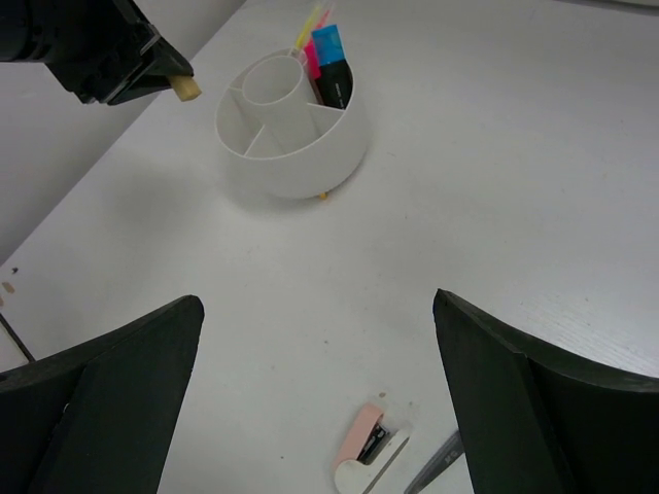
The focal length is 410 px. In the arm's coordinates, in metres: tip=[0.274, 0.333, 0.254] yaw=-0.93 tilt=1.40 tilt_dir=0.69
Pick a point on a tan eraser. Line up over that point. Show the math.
Tan eraser: at (183, 84)
Going straight down, the gripper lands at: (403, 401)
Offset right in the image: about -0.142 m
Offset up in the image: about 0.239 m
Image right, in the arm's axes = (cos(yaw), sin(yaw)) = (cos(-0.93), sin(-0.93)) = (0.598, -0.802)
Image up, in the arm's axes = (-sin(yaw), cos(yaw)) = (0.802, 0.598)
Move = offset right * image right + offset up * image up = -0.142 * (0.598, -0.802) + 0.239 * (0.802, 0.598) = (0.107, 0.257) m
Goal = tip + move = (0.274, 0.333) + (0.107, 0.257) = (0.381, 0.590) m
Distance to move = sqrt(0.107^2 + 0.257^2) = 0.278 m
Lined up before the move (within 0.02 m)? 0.278 >= 0.02, so no
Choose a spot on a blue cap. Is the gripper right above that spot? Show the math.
Blue cap: at (325, 36)
Going straight down, the gripper lands at: (403, 401)
Offset right in the image: about -0.026 m
Offset up in the image: about 0.309 m
Image right, in the arm's axes = (cos(yaw), sin(yaw)) = (cos(-0.93), sin(-0.93)) = (0.598, -0.802)
Image up, in the arm's axes = (-sin(yaw), cos(yaw)) = (0.802, 0.598)
Move = offset right * image right + offset up * image up = -0.026 * (0.598, -0.802) + 0.309 * (0.802, 0.598) = (0.232, 0.206) m
Goal = tip + move = (0.274, 0.333) + (0.232, 0.206) = (0.506, 0.539) m
Distance to move = sqrt(0.232^2 + 0.206^2) = 0.310 m
Lined up (within 0.02 m)? 0.310 >= 0.02, so no
